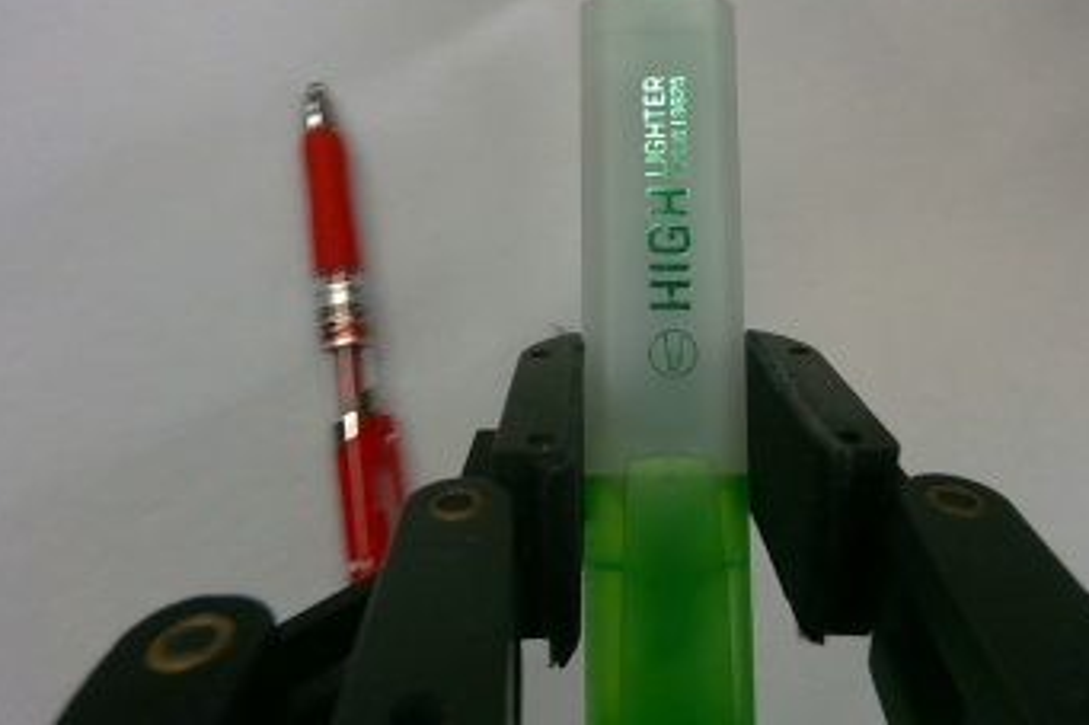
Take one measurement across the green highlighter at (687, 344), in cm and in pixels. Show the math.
Actual size: about 1.9 cm
Edge pixels: (589, 346), (743, 343)
Apparent size = sqrt((743 - 589)^2 + (346 - 343)^2) = 154 px
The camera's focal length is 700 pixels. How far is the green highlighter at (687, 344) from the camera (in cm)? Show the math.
Depth = focal length * actual size / apparent size = 700 * 1.9 / 154 = 8.6 cm
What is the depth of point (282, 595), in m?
0.155
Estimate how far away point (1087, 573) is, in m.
0.192
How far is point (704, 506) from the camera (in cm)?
8.3
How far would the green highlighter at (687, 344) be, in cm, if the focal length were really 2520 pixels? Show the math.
Depth = focal length * actual size / apparent size = 2520 * 1.9 / 154 = 31.1 cm
